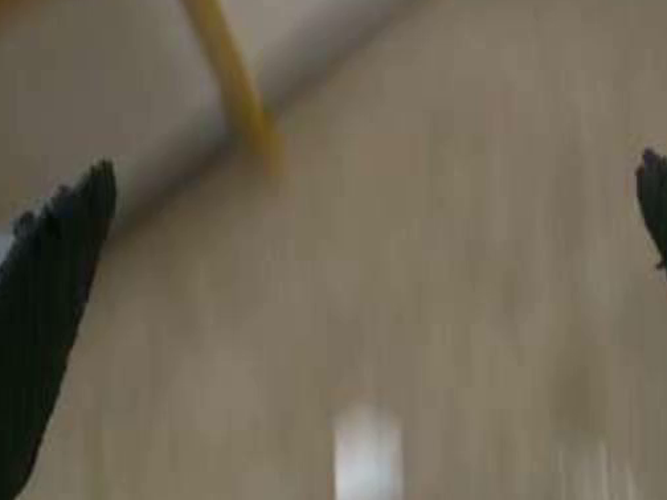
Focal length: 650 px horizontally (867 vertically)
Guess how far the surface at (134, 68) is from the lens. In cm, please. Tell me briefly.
About 175.3 cm from the camera.
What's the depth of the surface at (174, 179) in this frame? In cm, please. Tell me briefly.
Approximately 180.6 cm.
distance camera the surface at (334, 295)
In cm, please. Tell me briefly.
Roughly 108.5 cm.
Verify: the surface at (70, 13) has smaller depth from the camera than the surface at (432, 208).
Nope
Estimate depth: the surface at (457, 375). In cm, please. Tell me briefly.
84.9 cm or so.
